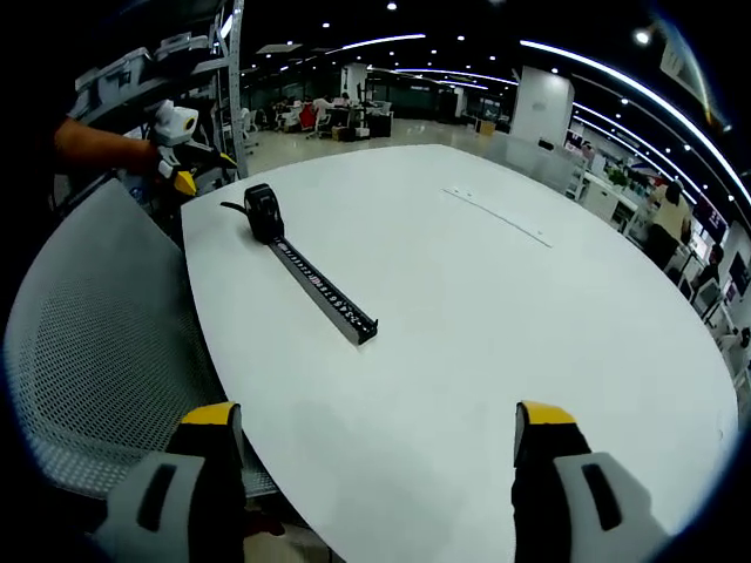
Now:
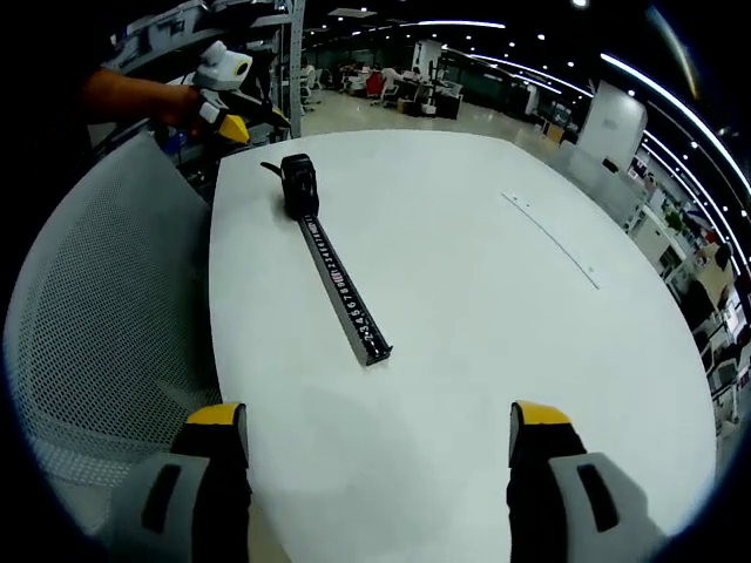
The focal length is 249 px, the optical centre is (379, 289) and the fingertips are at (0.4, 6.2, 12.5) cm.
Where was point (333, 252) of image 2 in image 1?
[306, 262]
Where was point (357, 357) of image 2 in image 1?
[347, 337]
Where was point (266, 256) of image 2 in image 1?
[244, 276]
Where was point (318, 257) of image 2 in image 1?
[293, 268]
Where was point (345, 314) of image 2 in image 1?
[329, 306]
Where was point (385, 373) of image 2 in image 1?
[376, 347]
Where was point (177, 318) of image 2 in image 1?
[167, 336]
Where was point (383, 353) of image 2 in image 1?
[370, 329]
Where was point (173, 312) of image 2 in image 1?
[161, 332]
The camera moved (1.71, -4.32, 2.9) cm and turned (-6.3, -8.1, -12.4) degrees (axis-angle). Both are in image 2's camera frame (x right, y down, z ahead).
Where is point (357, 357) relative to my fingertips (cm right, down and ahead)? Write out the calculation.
Same point in image 1: (347, 337)
Lens distortion: small
With the camera's turn undone = (347, 337) rotated by (6.3, 8.1, 12.4) degrees = (376, 305)
Parallax in y = 305 − 357 = -52 px
Pixels from centre = 305 − 289 = 16 px
Depth = (focal length × move down − pixels from centre × move ahead) ÷ parallax = (249 × (-4.32) − 16 × 2.9) ÷ (-52) = (-1075.68 − 46.4) ÷ (-52) = -1122.08 ÷ (-52) = 21.6 cm
Right of the camera ≈ -2.0 cm
Down from the camera ≈ 6.1 cm
From the fingertips = (right, down, depth) − fingertips = (-2.0, 6.1, 21.6) − (0.4, 6.2, 12.5) = (-2.4, -0.1, 9.1) cm
Would the fingertips close on that exact spot? no
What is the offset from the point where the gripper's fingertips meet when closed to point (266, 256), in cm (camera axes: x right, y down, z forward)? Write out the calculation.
Same point in image 1: (244, 276)
Lens distortion: too large to triangulate
Estimated depth ≈ 29.5 cm
Right of the camera ≈ -14.5 cm
Down from the camera ≈ -4.3 cm
From the fingertips = (right, down, depth) − fingertips = (-14.5, -4.3, 29.5) − (0.4, 6.2, 12.5) = (-14.9, -10.5, 17.0) cm
Would the fingertips close on that exact spot? no
